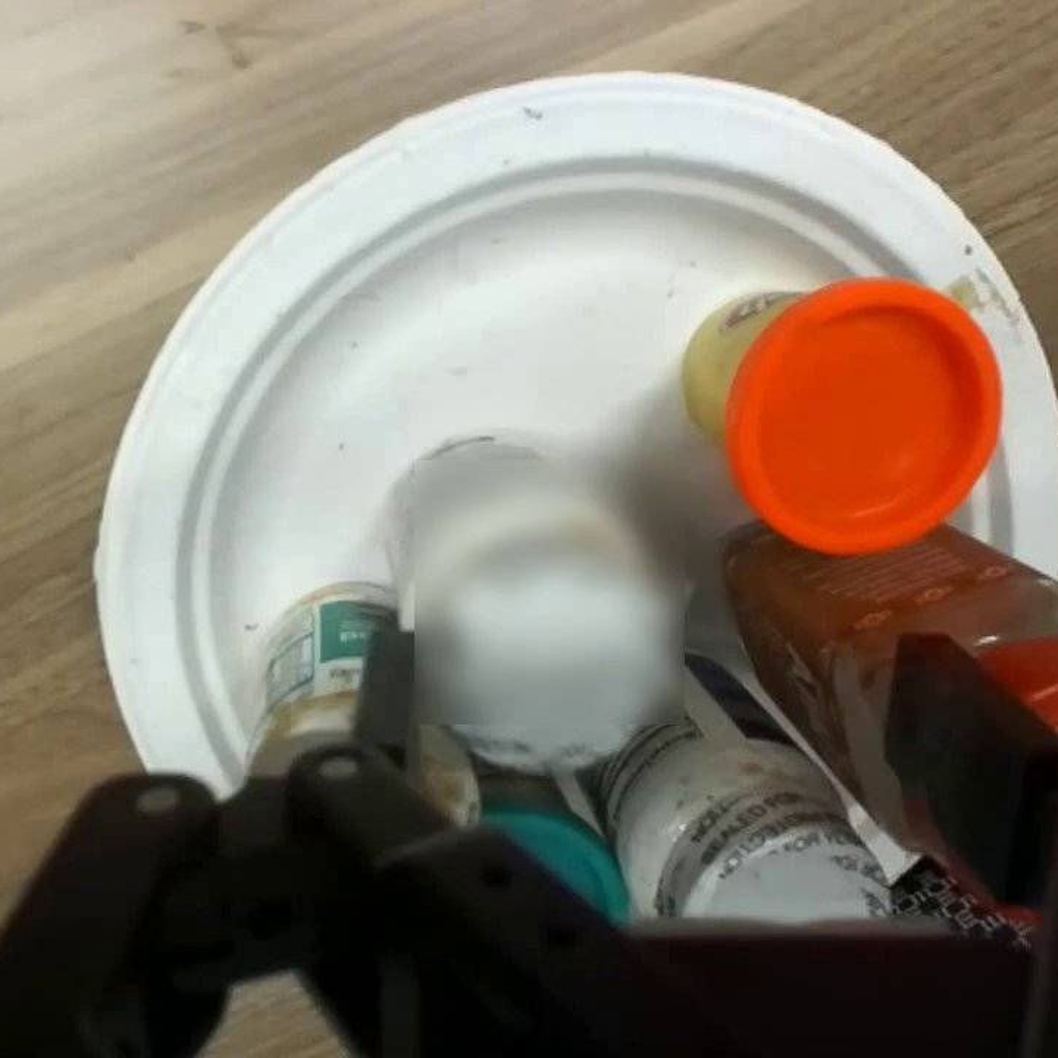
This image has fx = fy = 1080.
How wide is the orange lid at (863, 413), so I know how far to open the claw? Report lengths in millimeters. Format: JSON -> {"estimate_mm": 51}
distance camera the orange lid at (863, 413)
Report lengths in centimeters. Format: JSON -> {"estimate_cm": 20}
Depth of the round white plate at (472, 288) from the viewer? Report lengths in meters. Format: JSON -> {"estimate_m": 0.23}
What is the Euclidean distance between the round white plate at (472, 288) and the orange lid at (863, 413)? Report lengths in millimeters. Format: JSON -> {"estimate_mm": 86}
